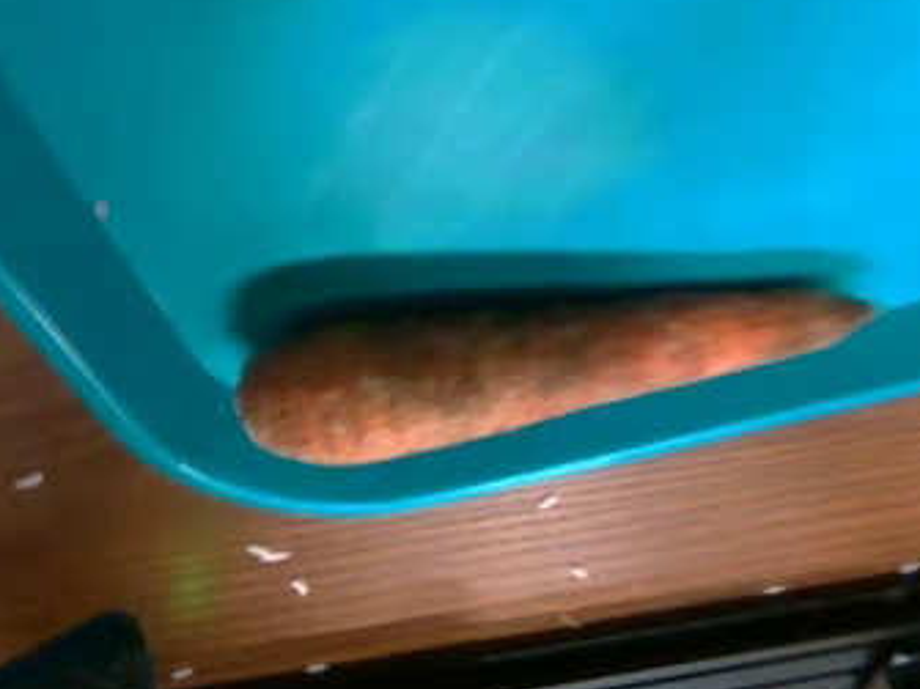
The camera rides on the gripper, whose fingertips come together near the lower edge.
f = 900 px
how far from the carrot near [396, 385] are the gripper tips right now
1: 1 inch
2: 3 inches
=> 2
